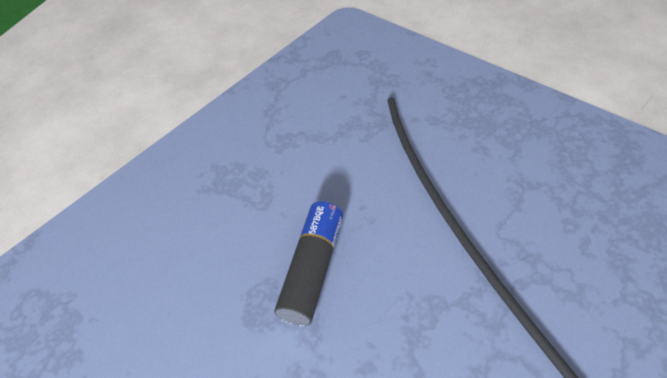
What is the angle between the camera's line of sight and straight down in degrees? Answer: About 38 deg.
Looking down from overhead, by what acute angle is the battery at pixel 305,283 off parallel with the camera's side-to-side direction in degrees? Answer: About 75 deg.
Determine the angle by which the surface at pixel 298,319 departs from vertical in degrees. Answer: About 0 deg.
